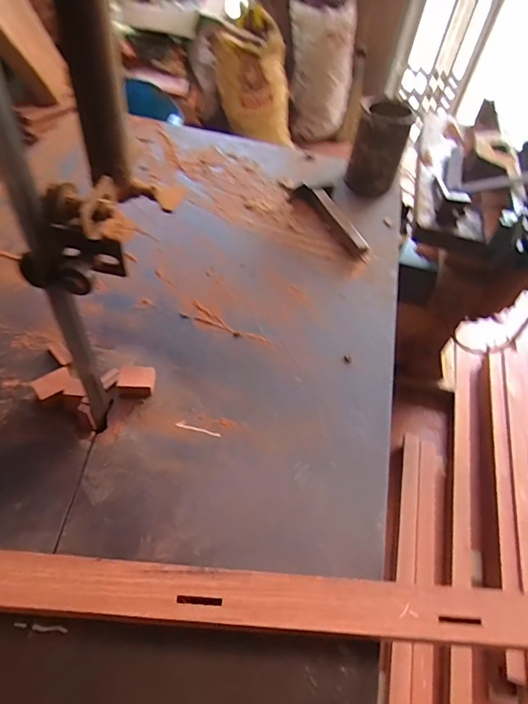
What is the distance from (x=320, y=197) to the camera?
3.254 ft

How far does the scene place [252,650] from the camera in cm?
49.9

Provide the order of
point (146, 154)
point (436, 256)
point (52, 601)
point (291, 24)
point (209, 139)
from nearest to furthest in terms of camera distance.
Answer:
point (52, 601) < point (146, 154) < point (209, 139) < point (436, 256) < point (291, 24)

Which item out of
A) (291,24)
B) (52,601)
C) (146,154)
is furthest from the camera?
(291,24)

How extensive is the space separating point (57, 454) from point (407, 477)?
3.876 ft

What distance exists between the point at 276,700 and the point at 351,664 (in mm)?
90

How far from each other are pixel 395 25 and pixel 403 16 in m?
0.06

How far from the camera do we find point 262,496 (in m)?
0.63

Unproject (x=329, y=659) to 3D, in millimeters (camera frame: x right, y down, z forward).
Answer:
(72, 339, 500)

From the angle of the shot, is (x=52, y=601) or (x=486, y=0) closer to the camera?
(x=52, y=601)

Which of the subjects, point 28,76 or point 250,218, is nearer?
point 250,218

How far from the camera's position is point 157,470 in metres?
0.62

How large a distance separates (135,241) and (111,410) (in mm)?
373

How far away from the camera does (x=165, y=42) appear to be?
222.0 cm

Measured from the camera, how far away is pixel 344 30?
2162 millimetres

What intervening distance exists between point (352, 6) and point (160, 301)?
2.19 meters

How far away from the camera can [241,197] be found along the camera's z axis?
1002 millimetres

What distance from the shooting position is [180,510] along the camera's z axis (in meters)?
0.59

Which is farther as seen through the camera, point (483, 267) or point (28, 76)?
point (28, 76)

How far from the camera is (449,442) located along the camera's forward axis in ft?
5.38

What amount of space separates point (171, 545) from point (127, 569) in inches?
2.84

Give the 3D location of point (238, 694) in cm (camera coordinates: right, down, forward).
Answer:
(-2.7, 36.0, 47.7)

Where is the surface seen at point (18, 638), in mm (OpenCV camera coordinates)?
(-262, 306, 485)
